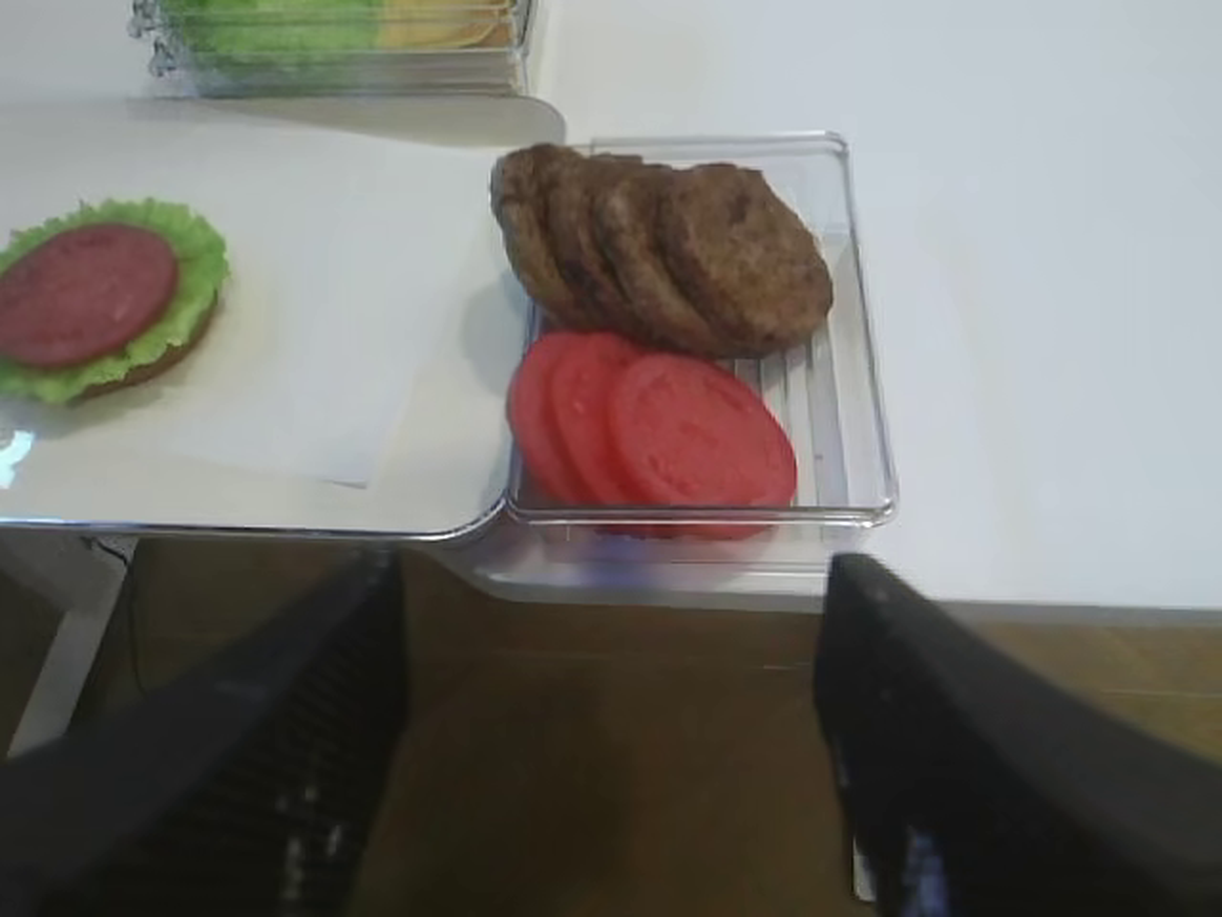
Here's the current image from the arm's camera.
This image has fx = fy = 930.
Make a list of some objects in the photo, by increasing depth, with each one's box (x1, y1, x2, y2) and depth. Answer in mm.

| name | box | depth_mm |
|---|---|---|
| red tomato slice | [508, 332, 586, 504] | 329 |
| red tomato slice | [550, 332, 643, 504] | 351 |
| red tomato slice | [607, 353, 796, 506] | 353 |
| brown meat patty | [546, 157, 651, 338] | 361 |
| brown meat patty | [594, 168, 729, 357] | 365 |
| brown meat patty | [491, 145, 594, 329] | 366 |
| brown meat patty | [657, 164, 832, 355] | 382 |
| clear plastic tray | [506, 132, 897, 560] | 398 |
| brown meat patty | [74, 300, 220, 403] | 411 |
| white cutting board | [0, 101, 525, 537] | 414 |
| green lettuce leaf | [0, 201, 229, 403] | 426 |
| clear plastic tray | [130, 0, 537, 97] | 480 |

